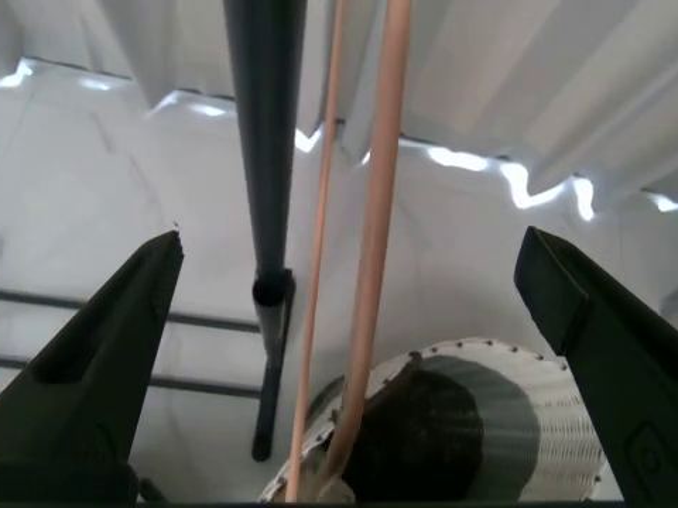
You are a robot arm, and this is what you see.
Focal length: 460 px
From the camera's point of view, is the spot at (x=661, y=198) or the spot at (x=206, y=273) farther away? Tell me briefly. The spot at (x=661, y=198), it's more distant.
The spot at (x=447, y=188) vs the spot at (x=238, y=445), which is nearer the lens? Tell me briefly. The spot at (x=238, y=445) is in front.
Measure how far the spot at (x=447, y=188) and the spot at (x=317, y=113) are from each other. Give it in inches. Tell me briefly. It comes to 15.6 inches.
What's the distance from my viewpoint to the spot at (x=293, y=378)? Give it in inches. Tell me briefly. Its depth is about 40.0 inches.
how far away is the spot at (x=561, y=148) from the camera in this shot
Give it in inches. Tell me briefly. I'd say 43.0 inches.
Checking: how far is the spot at (x=317, y=113) from my camera right now? Give it in inches. Tell me briefly. Its depth is about 42.2 inches.
The spot at (x=293, y=378) is how far from the spot at (x=661, y=198)? Give it in inches. Tell me briefly. Roughly 43.8 inches.
